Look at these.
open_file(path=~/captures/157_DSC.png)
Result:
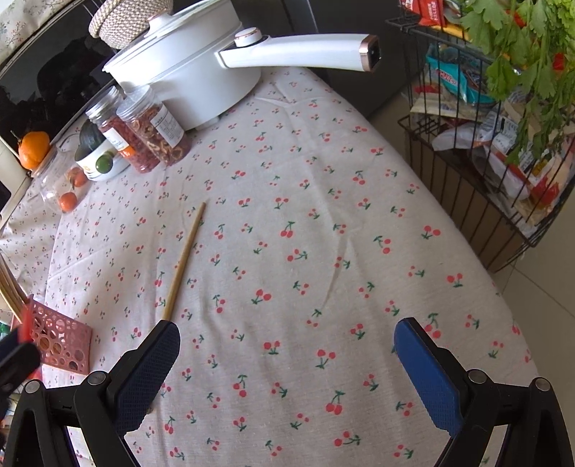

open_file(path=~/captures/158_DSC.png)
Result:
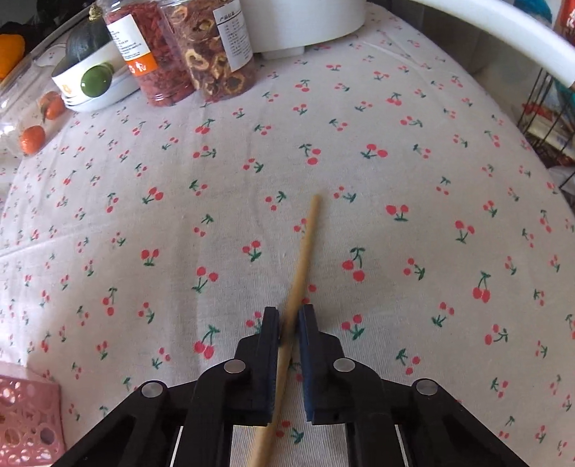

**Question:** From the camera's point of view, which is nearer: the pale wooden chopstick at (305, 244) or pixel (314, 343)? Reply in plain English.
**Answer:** The nearer to the camera, of the pale wooden chopstick at (305, 244) and pixel (314, 343), is pixel (314, 343).

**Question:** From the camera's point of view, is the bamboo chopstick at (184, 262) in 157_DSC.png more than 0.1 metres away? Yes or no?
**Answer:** Yes

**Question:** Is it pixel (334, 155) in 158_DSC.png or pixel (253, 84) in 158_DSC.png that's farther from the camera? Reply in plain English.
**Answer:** Comparing pixel (253, 84) in 158_DSC.png and pixel (334, 155) in 158_DSC.png, the more distant object is pixel (253, 84) in 158_DSC.png.

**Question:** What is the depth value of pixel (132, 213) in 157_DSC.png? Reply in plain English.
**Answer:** The distance from the camera to pixel (132, 213) in 157_DSC.png is 0.339 metres.

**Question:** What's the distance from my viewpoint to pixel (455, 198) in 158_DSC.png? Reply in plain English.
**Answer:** The camera sees pixel (455, 198) in 158_DSC.png at a depth of 0.140 metres.

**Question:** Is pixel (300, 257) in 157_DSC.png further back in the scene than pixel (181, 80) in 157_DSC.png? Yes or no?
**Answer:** No

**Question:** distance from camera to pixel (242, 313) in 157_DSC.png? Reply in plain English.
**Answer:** Pixel (242, 313) in 157_DSC.png sits 0.219 metres from the camera.

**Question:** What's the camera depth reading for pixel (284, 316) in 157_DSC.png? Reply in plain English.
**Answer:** Measured from the camera, pixel (284, 316) in 157_DSC.png is 0.206 metres away.

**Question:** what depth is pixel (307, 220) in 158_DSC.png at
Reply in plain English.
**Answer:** The depth of pixel (307, 220) in 158_DSC.png is 0.145 metres.

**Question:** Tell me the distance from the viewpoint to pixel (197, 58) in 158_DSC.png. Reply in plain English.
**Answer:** The distance between the lens and pixel (197, 58) in 158_DSC.png is 0.157 metres.

